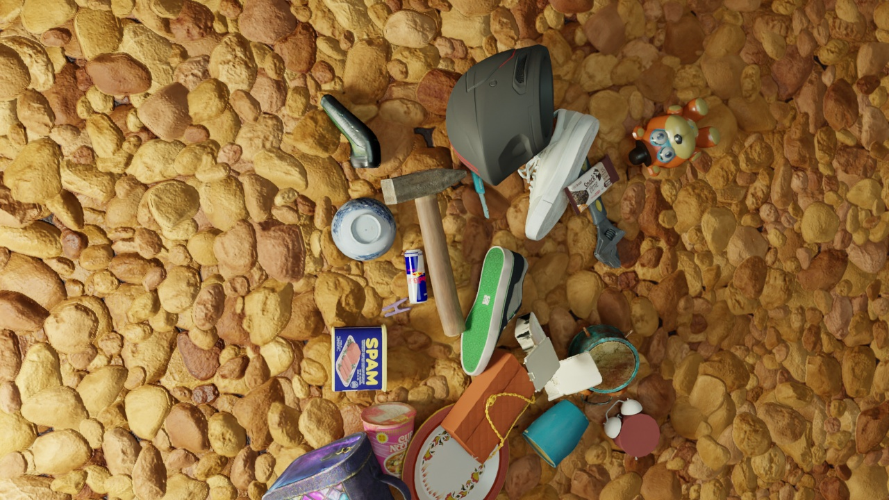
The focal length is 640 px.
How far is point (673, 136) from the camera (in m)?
1.146
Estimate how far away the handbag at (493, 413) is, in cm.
113.3
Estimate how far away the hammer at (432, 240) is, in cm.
111.9
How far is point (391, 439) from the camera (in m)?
1.060
